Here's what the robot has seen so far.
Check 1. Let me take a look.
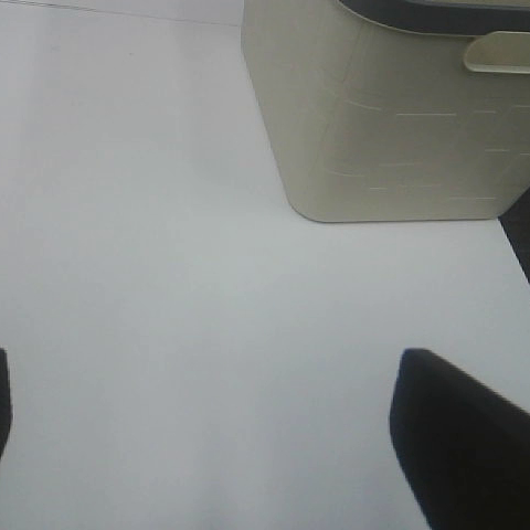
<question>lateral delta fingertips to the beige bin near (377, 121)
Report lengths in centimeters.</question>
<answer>12.8 centimeters to the right.</answer>
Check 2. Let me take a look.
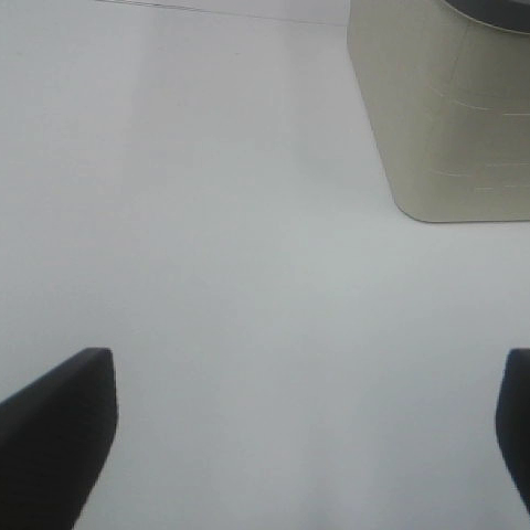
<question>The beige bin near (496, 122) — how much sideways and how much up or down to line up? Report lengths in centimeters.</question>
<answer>13.6 centimeters to the right; 1.5 centimeters up.</answer>
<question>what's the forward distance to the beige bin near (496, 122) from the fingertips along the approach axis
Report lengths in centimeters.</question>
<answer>Approximately 28.6 centimeters.</answer>
